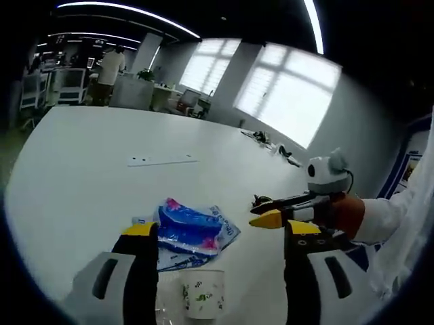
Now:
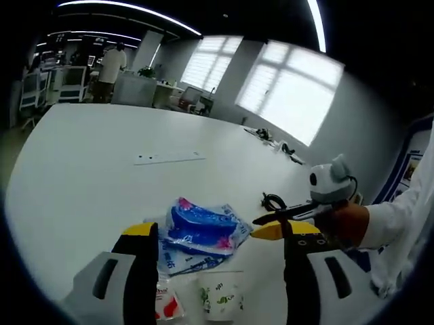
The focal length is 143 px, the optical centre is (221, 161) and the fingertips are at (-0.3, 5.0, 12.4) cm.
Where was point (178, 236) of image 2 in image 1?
[164, 235]
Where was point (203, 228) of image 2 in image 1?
[189, 228]
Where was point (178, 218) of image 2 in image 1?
[165, 217]
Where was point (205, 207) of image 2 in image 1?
[193, 208]
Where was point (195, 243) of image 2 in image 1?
[181, 242]
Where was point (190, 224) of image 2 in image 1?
[176, 223]
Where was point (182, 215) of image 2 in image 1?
[168, 215]
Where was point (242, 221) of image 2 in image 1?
[229, 223]
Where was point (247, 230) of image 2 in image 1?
[235, 232]
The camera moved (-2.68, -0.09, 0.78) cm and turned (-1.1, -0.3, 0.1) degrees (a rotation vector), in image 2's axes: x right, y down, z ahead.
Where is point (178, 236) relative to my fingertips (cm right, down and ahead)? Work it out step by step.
Match in image 1: (164, 235)
Lens distortion: too large to triangulate
Depth ≈ 21.7 cm
Right of the camera ≈ -7.4 cm
Down from the camera ≈ 13.2 cm
Offset = (right, down, depth) − fingertips = (-7.4, 13.2, 21.7) − (-0.3, 5.0, 12.4) = (-7.1, 8.2, 9.3) cm
Between the fingers? no
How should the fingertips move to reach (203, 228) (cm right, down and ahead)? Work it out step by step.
Match in image 1: (189, 228)
Lens distortion: too large to triangulate
Depth ≈ 24.2 cm
Right of the camera ≈ -3.2 cm
Down from the camera ≈ 12.4 cm
Offset = (right, down, depth) − fingertips = (-3.2, 12.4, 24.2) − (-0.3, 5.0, 12.4) = (-2.9, 7.4, 11.8) cm
Between the fingers? no
